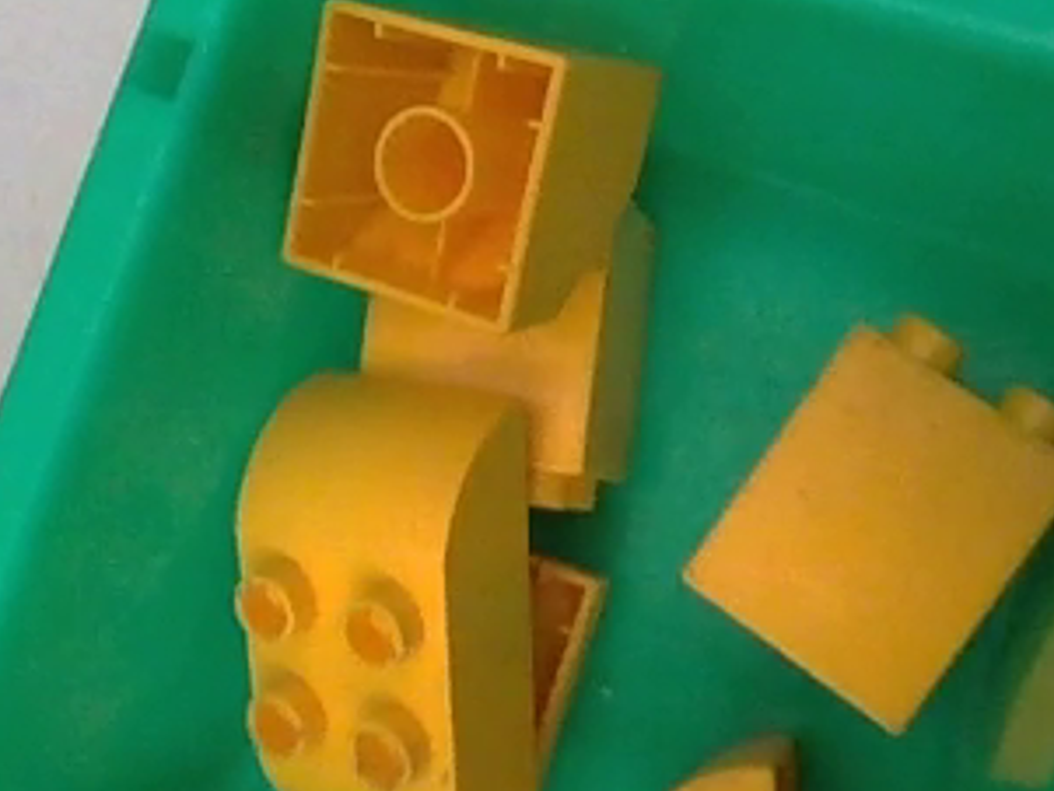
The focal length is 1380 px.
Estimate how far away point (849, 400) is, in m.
0.17
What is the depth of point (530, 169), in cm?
15.4
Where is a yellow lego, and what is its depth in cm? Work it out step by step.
Pixel: (901, 495)
Endpoints: (790, 656), (973, 395)
Size in pixels = √((973 - 790)² + (656 - 395)²) = 319 px
Actual size ≈ 3.8 cm
Depth = focal length · actual size / size in pixels = 1380 · 3.8 / 319 = 16.4 cm
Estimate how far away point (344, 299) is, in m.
0.18
